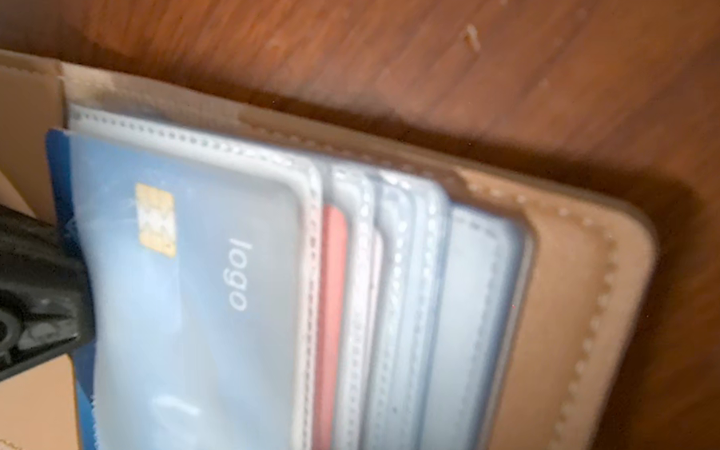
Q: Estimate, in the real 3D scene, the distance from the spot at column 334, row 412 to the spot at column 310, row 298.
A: 0.018 meters
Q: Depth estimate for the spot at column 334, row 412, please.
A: 0.086 meters
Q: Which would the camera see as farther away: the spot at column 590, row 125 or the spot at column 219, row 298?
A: the spot at column 219, row 298
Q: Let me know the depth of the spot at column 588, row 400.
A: 0.071 meters
